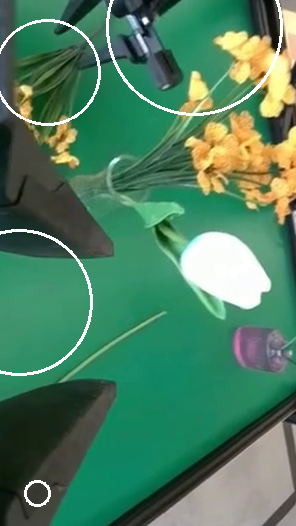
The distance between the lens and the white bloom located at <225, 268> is nineteen centimetres.
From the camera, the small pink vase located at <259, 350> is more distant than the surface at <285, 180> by twenty-seven centimetres.
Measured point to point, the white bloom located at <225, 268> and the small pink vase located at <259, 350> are forty-two centimetres apart.
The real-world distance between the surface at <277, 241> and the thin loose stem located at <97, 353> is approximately forty centimetres.
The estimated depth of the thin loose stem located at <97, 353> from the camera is forty-seven centimetres.
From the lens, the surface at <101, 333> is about forty-eight centimetres away.
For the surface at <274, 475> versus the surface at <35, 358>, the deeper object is the surface at <274, 475>.
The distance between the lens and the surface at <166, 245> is twenty-four centimetres.
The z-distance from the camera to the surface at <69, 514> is forty-four centimetres.
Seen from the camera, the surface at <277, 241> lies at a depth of seventy centimetres.
